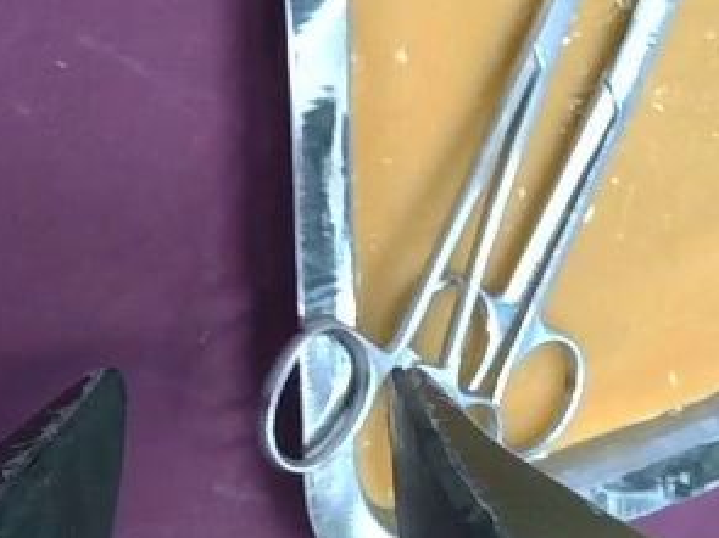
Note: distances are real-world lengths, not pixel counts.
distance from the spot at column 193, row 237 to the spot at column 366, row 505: 0.068 m
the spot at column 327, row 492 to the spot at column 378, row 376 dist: 0.025 m
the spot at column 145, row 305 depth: 0.167 m
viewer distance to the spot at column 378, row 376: 0.190 m
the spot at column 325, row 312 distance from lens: 0.180 m
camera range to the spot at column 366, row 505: 0.197 m
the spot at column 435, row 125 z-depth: 0.196 m
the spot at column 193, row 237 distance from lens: 0.170 m
